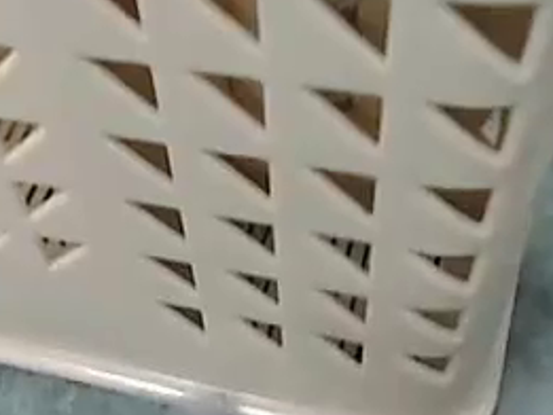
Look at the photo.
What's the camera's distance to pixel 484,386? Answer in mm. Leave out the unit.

200

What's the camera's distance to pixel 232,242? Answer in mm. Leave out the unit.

159

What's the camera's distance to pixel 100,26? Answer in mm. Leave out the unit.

128

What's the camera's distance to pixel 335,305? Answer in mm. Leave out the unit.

166

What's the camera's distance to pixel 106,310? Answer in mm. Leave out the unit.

189

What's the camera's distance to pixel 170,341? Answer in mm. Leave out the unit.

193

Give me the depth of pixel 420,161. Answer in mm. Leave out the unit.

133

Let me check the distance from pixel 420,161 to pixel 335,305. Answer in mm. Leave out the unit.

41

